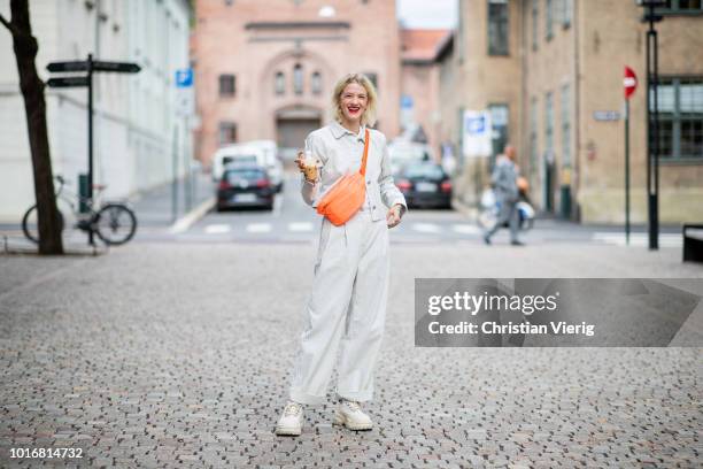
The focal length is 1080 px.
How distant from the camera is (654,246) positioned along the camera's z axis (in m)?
18.9

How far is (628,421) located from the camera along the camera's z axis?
18.9 feet

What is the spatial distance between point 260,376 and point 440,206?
29.0 m

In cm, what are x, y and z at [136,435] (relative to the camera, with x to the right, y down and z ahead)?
(-108, 100, 538)

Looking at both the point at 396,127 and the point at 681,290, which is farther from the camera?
the point at 396,127

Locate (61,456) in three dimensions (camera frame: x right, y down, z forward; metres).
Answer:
(-1.33, 1.02, 4.93)

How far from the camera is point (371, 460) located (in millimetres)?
4938

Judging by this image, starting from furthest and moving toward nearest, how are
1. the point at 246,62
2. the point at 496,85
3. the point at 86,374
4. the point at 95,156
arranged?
the point at 246,62 > the point at 496,85 > the point at 95,156 > the point at 86,374

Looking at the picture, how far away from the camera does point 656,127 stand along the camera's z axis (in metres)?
18.8

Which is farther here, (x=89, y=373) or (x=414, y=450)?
(x=89, y=373)

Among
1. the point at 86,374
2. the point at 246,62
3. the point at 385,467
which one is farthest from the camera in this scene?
the point at 246,62

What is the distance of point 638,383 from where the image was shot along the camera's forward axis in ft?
22.6

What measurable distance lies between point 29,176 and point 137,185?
1393 cm

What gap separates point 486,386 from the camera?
6809 millimetres

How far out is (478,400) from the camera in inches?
251

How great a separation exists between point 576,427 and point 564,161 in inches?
1030

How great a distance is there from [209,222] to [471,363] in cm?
2298

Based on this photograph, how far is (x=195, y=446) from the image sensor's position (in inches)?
203

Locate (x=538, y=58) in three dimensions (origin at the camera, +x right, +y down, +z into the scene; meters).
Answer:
(6.14, -5.80, 35.47)

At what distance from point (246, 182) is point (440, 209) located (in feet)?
22.3

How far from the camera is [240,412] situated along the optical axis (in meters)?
5.96

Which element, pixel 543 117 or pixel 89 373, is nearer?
pixel 89 373

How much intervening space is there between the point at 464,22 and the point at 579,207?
44.3 ft
